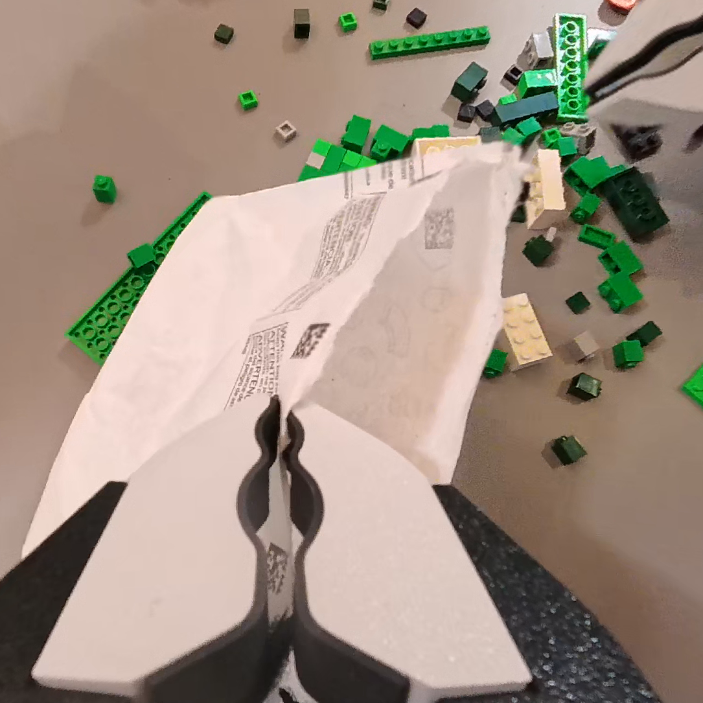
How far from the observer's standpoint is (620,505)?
24.2cm

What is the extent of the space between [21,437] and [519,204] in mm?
263

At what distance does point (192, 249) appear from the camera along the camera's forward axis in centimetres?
22.0

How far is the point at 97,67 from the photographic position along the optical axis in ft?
0.935

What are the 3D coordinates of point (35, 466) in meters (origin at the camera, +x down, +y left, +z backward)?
(0.051, 0.139, -0.207)

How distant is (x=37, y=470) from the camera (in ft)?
0.676

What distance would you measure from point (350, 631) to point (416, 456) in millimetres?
83

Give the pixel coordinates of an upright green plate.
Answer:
[571, 64]

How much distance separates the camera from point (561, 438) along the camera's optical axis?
0.243 m

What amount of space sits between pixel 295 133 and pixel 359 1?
9.1 centimetres

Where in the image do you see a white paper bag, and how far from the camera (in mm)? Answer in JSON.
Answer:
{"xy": [262, 286], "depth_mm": 196}

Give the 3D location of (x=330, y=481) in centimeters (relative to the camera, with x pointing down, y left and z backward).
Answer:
(2.5, 0.4, -9.4)

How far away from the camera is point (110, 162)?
26.6 cm

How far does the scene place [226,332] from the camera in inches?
7.64

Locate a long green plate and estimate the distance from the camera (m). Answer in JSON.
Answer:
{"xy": [430, 42], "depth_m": 0.315}

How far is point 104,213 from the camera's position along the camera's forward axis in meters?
0.256
